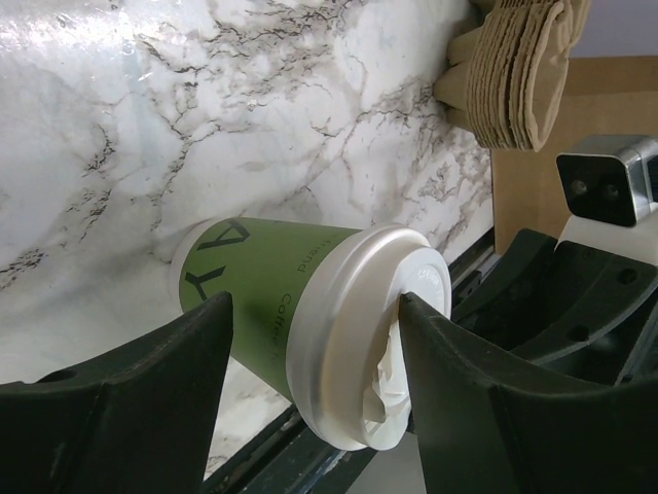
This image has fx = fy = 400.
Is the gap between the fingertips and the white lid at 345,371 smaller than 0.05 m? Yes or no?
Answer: Yes
